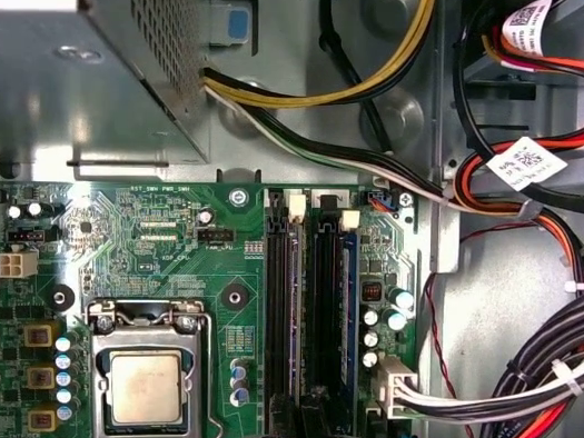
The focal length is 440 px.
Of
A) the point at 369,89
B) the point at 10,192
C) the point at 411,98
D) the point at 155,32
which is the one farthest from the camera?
the point at 411,98

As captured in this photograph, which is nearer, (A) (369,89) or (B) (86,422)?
(A) (369,89)

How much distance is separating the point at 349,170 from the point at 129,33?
14.5cm

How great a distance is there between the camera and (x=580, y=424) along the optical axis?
22.6 centimetres

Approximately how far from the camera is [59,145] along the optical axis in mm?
144

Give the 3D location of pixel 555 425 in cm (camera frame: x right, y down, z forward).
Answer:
(8.8, 6.9, 14.8)

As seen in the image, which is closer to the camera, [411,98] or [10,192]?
[10,192]

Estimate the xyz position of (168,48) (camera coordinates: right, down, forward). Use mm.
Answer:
(-27, -38, 97)

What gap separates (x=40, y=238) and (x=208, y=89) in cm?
9.3

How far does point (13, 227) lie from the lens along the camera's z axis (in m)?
0.180

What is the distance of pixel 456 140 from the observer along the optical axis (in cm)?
20.5

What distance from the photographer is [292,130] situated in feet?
0.663

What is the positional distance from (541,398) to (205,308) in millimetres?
129

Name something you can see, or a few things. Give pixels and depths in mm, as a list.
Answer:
- power supply box (27, 78): 70 mm
- thin blue-green ram stick (350, 302): 176 mm
- processor socket (142, 385): 181 mm

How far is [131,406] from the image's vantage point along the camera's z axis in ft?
0.594

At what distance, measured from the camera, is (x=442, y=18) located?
0.205 metres

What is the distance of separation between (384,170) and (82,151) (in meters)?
0.120

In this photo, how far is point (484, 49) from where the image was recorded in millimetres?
180
